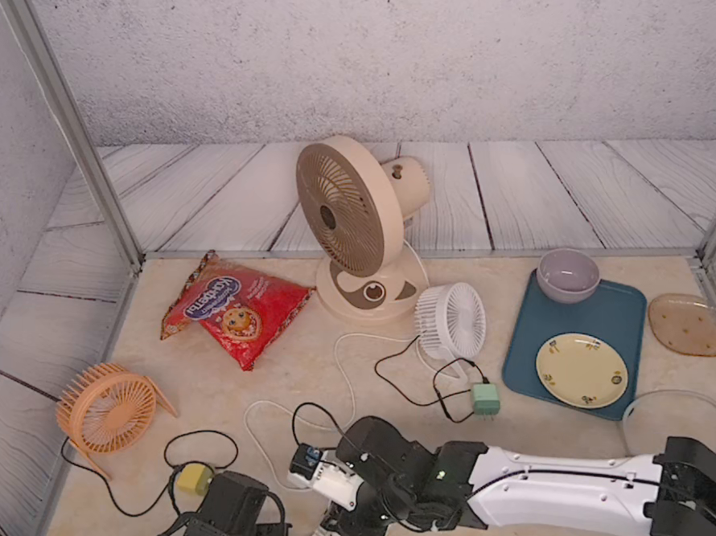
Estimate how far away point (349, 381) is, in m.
1.036
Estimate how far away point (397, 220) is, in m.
0.933
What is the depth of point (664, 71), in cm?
98.1
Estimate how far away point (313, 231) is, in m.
1.076
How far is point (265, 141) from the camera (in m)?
1.079
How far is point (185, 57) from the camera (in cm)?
96.0
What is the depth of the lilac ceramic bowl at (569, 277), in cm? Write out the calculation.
Real size ≈ 11.4 cm
Edge pixels: (537, 277), (601, 277)
Size in the image = 601 - 537 = 64 px
Focal length ≈ 610 px
Distance from the camera = focal length × real size / size in the image = 610 × 11.4 / 64 = 108.7 cm
